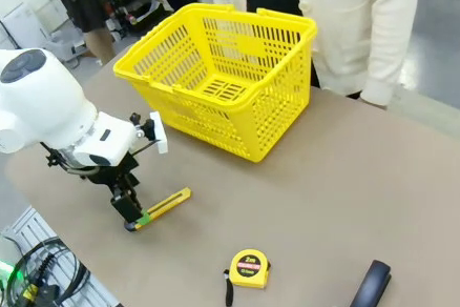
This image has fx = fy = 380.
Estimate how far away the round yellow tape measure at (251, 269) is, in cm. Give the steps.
Real size ≈ 7.4 cm
Endpoints: (227, 283), (267, 261)
Size in pixels = √((267 − 227)² + (283 − 261)²) = 46 px
Depth = focal length × real size / size in pixels = 380 × 7.4 / 46 = 61.1 cm
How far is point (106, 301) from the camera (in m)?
0.826
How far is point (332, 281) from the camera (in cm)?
55.0
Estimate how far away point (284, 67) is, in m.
0.586
